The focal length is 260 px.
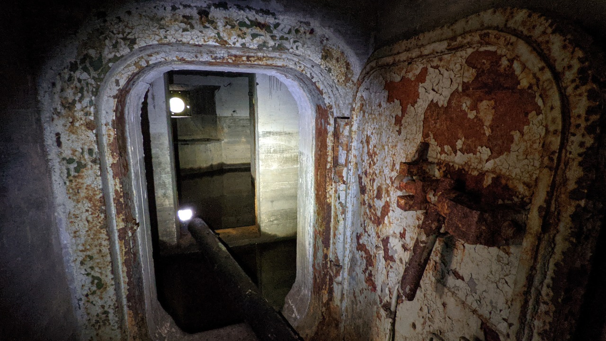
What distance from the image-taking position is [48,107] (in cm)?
116

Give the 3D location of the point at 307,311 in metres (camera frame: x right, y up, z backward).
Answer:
(0.04, -1.22, -2.25)

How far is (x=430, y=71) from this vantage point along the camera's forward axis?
1062mm

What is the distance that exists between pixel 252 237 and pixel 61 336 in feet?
9.31

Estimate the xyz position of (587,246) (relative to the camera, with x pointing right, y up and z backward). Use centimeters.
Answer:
(68, -18, -62)

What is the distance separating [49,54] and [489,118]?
175 centimetres

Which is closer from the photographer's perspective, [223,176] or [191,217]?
[191,217]

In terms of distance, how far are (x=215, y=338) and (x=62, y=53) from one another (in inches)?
88.7

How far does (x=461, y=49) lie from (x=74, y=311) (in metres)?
2.19

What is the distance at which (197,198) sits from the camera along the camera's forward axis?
24.5 feet

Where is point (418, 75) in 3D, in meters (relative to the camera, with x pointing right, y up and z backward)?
(0.50, 0.41, -1.12)

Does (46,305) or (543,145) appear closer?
(543,145)

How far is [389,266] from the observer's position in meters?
1.39

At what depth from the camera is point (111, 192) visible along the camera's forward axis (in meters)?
1.37

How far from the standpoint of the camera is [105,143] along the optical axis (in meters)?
1.31

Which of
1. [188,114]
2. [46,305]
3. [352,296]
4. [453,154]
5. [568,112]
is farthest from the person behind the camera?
[188,114]

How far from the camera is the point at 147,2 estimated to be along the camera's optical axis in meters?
1.17

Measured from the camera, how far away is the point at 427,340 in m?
1.14

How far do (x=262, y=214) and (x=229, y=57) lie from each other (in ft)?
9.73

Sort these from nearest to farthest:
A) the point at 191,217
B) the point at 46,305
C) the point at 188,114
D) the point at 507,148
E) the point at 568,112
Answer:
1. the point at 568,112
2. the point at 507,148
3. the point at 46,305
4. the point at 191,217
5. the point at 188,114

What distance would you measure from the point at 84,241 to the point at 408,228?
1.63 m

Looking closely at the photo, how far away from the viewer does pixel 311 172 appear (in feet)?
6.76

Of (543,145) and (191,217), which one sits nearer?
(543,145)
